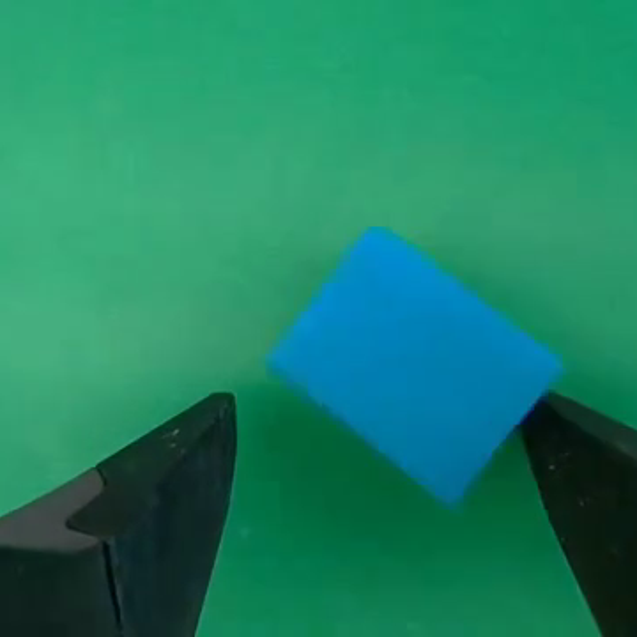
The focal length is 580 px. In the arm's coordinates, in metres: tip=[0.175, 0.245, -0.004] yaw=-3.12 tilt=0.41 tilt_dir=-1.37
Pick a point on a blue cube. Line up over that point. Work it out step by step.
Blue cube: pixel (411, 361)
Spot straight below the gripper: (379, 424)
Gap right in the picture ≈ 0.005 m
Gap up in the picture ≈ 0.012 m
Picture right, in the arm's axes = (cos(yaw), sin(yaw)) = (cos(-3.12), sin(-3.12)) = (-1.000, -0.022)
Picture up, in the arm's axes = (-sin(yaw), cos(yaw)) = (0.022, -1.000)
Move = gap right · picture right + gap up · picture up = 0.005 · (-1.000, -0.022) + 0.012 · (0.022, -1.000) = (-0.005, -0.012) m
Goal = tip + move = (0.175, 0.245) + (-0.005, -0.012) = (0.170, 0.233) m
Distance to move = √((-0.005)² + (-0.012)²) = 0.013 m
Lined up already (within 0.02 m)? 0.013 < 0.02, so yes
